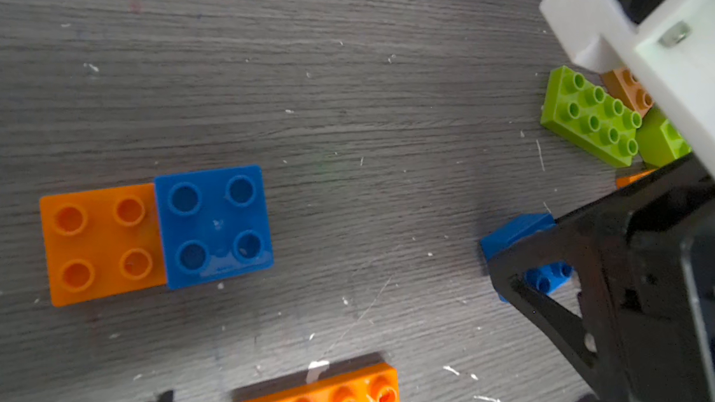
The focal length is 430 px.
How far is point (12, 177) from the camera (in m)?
0.135
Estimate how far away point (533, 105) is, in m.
0.233
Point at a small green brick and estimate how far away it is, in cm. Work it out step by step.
Position in the image: (586, 116)
Edge pixels: (576, 144), (606, 93)
Size in the image = √((606 − 576)² + (144 − 93)²) = 59 px
Physical size ≈ 3.2 cm
Distance = focal length × physical size / size in the image = 430 × 3.2 / 59 = 23.3 cm
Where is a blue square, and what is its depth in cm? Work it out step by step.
Position in the image: (208, 204)
Edge pixels: (206, 171), (221, 278)
Size in the image = √((221 − 206)² + (278 − 171)²) = 108 px
Physical size ≈ 3.1 cm
Distance = focal length × physical size / size in the image = 430 × 3.1 / 108 = 12.3 cm
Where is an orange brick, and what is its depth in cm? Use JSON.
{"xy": [98, 225], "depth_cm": 13.4}
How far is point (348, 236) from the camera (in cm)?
18.1
